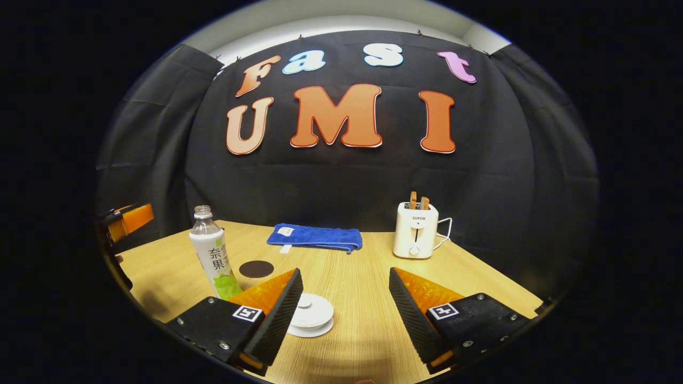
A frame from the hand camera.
depth of the folded blue towel located at (315, 237) -> 57.9 cm
Estimate how far from the lens the white teacup located at (311, 314) is. -> 16.3 cm
Of the point at (257, 246) and the dark round coaster located at (256, 269), is the latter farther from the camera? (Y/N) -> N
Next: the point at (334, 205) or the white toaster located at (415, 232), which is closer to the camera? -> The white toaster located at (415, 232)
